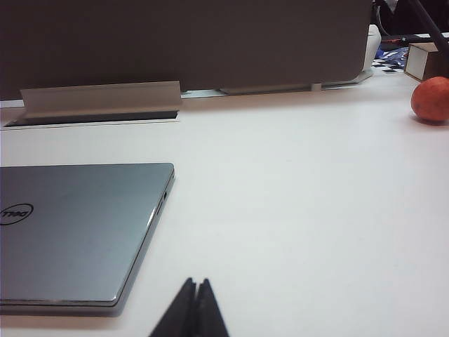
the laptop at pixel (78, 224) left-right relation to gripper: left
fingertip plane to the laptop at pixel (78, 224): 19.5 cm
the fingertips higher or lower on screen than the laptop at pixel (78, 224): lower
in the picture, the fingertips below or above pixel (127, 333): above
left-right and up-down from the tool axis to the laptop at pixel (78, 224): left: 15.5 cm, down: 14.9 cm
